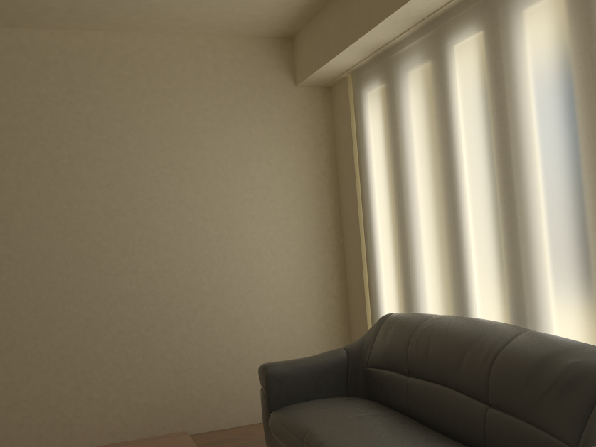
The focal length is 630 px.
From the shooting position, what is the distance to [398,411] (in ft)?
11.2

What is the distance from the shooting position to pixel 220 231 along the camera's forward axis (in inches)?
189

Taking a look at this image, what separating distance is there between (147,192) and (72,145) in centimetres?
62

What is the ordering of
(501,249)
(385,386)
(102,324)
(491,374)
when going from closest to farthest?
(491,374), (501,249), (385,386), (102,324)

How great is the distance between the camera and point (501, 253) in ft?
10.5

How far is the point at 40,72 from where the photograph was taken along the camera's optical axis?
4.43 m

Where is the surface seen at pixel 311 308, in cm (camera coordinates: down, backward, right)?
(68, -502, 10)

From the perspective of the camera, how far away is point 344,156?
196 inches

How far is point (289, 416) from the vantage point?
134 inches

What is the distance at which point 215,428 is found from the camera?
473cm

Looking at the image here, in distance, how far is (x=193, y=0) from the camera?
413 cm

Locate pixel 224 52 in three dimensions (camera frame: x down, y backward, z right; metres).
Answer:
(-1.33, -4.88, -0.57)

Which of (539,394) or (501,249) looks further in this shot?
(501,249)

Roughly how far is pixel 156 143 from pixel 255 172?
30.9 inches

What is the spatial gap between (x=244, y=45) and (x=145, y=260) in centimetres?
184

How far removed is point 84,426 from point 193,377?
0.81 m

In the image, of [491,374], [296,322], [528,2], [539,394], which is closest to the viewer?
[539,394]

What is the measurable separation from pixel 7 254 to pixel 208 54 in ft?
6.76

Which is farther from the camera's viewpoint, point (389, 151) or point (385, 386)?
point (389, 151)

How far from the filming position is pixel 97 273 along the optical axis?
4500 mm

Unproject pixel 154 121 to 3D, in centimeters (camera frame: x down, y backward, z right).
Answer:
(-76, -468, -107)

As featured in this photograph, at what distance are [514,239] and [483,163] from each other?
17.7 inches
